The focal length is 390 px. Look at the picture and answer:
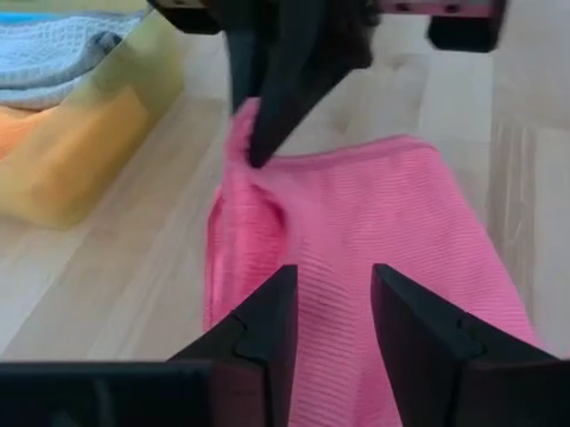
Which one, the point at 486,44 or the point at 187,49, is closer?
the point at 486,44

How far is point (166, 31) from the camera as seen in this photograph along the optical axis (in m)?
0.300

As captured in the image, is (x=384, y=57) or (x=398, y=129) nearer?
(x=398, y=129)

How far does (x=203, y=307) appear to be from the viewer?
207 millimetres

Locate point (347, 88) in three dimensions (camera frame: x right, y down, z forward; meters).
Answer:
(0.049, -0.098, 0.301)

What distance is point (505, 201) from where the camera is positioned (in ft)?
0.711

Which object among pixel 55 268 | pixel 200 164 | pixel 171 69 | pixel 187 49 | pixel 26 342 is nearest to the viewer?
pixel 26 342

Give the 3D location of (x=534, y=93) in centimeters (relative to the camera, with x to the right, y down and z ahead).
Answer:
(17.9, -8.6, 26.7)

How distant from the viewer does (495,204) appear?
216 millimetres

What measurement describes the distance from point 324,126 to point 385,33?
132mm

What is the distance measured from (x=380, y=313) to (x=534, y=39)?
323mm

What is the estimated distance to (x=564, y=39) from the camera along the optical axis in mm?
298

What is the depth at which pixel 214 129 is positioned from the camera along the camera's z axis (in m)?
0.296

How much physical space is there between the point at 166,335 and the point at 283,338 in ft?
0.482

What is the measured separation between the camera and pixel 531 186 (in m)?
0.219

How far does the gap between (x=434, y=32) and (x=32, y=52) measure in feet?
0.869

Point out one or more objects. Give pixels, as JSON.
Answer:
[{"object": "pink cloth", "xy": [369, 225]}]

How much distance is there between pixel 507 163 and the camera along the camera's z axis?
0.233m
